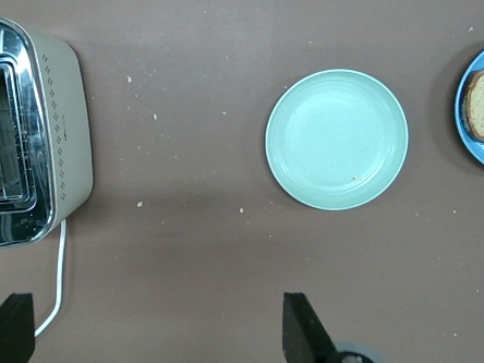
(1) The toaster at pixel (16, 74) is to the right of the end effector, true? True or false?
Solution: False
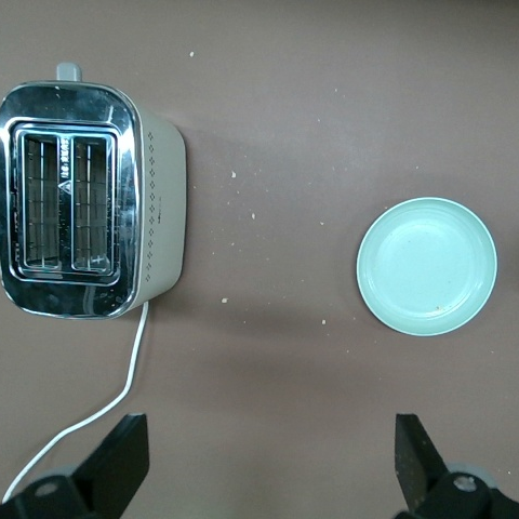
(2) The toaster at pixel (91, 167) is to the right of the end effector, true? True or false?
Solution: False
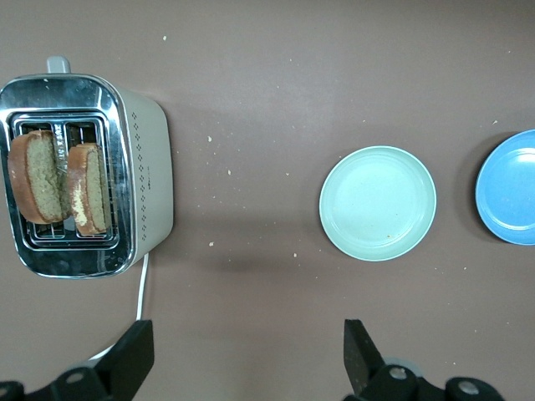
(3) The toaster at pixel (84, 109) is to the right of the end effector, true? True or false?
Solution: False
